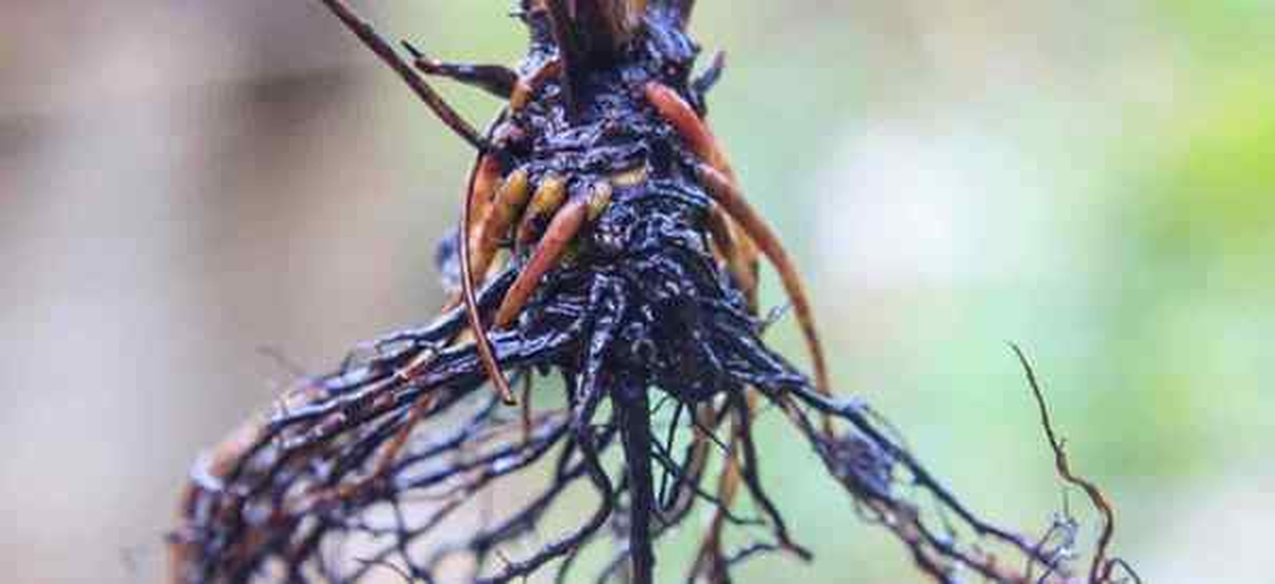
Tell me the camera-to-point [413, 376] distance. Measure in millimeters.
231

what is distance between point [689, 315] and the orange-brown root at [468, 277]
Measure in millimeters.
21

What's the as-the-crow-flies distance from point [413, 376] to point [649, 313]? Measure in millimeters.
25

